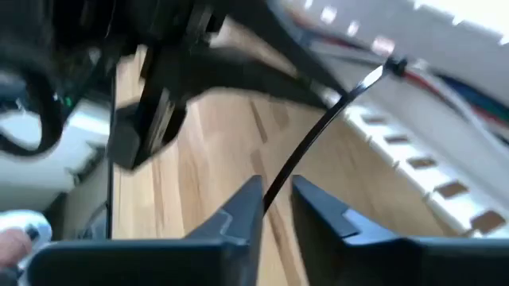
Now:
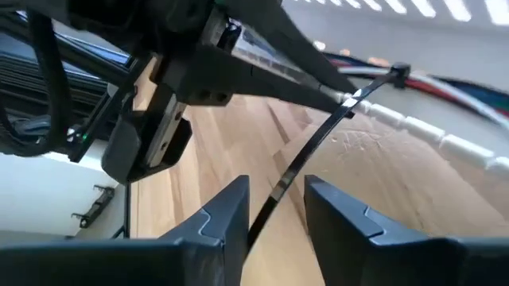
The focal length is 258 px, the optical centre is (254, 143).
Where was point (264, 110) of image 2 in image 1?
[245, 102]
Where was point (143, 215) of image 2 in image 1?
[125, 197]
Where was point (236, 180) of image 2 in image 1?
on the gripper
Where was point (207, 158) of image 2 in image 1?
[187, 146]
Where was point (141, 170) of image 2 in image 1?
moved
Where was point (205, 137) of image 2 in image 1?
[186, 123]
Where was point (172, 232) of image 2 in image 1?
on the gripper
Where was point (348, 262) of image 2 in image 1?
on the gripper
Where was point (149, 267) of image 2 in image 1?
on the gripper
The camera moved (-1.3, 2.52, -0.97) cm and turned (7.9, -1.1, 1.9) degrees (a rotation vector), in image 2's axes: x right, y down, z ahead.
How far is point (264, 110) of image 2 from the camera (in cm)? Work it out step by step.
In image 1: (245, 102)
Lens distortion: small
Without the rotation = (245, 102) rotated by (-7.9, 1.1, -1.9) degrees = (249, 138)
Parallax in y = 138 - 110 = 28 px
Pixels from centre = 138 - 143 = -5 px
Depth = (focal length × move down - pixels from centre × move ahead) / parallax = (258 × 2.52 - (-5) × (-0.97)) / 28 = (650.16 - 4.85) / 28 = 645.31 / 28 = 23.0 cm
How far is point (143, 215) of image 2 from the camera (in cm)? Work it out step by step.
In image 1: (125, 197)
Lens distortion: small
Without the rotation = (125, 197) rotated by (-7.9, 1.1, -1.9) degrees = (129, 239)
Parallax in y = 239 - 215 = 24 px
Pixels from centre = 239 - 143 = 96 px
Depth = (focal length × move down - pixels from centre × move ahead) / parallax = (258 × 2.52 - 96 × (-0.97)) / 24 = (650.16 - (-93.12)) / 24 = 743.28 / 24 = 31.0 cm
